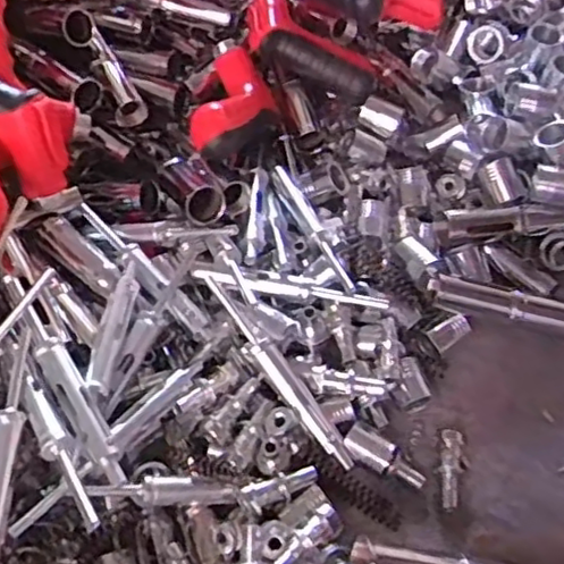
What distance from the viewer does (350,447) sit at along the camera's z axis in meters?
0.484

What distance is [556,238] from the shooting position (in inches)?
21.91

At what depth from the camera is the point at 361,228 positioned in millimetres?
554

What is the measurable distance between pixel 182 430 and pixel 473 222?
26.1 centimetres

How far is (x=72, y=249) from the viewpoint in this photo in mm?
532

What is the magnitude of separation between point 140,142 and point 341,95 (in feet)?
0.591

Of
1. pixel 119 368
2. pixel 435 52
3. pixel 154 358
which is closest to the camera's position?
pixel 119 368

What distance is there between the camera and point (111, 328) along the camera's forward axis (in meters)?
0.471

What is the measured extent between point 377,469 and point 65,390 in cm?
21.0

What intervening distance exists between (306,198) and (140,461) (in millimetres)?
243

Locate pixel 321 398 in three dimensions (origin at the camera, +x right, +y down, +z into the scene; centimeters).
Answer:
(2.8, 8.1, 49.6)

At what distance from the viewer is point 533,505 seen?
0.474m

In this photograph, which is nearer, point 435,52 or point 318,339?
point 318,339

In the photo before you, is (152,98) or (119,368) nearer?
(119,368)

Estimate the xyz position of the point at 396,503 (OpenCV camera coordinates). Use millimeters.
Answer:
(78, 150, 482)

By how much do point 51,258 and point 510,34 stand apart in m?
0.457

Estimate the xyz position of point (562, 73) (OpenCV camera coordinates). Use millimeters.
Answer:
(227, -169, 574)

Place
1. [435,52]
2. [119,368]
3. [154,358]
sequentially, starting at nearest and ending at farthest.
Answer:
1. [119,368]
2. [154,358]
3. [435,52]

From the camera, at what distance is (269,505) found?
463 mm

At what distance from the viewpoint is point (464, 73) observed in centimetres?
61.8

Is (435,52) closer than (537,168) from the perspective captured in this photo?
No

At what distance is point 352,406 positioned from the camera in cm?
49.1

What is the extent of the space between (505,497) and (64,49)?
1.667ft
